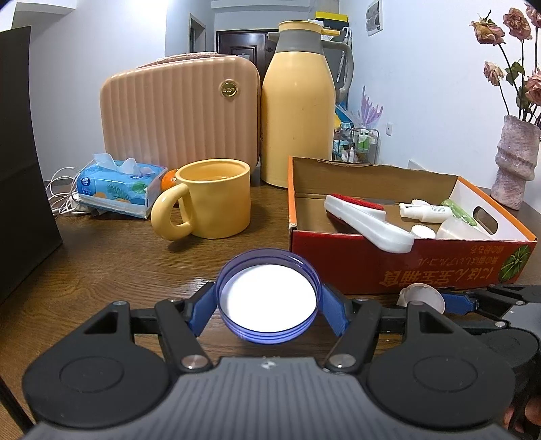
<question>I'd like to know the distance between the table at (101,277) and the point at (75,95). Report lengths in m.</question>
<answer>Best guess: 3.235 m.</answer>
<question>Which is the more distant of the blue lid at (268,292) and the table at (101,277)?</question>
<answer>The more distant is the table.</answer>
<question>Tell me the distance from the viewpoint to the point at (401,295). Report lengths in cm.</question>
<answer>I'd estimate 19.2 cm.</answer>
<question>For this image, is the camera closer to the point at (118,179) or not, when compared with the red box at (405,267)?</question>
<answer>no</answer>
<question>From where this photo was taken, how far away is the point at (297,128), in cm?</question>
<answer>I'd estimate 40.6 cm.</answer>
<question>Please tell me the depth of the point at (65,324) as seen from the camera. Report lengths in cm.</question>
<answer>Depth: 17.1 cm.</answer>
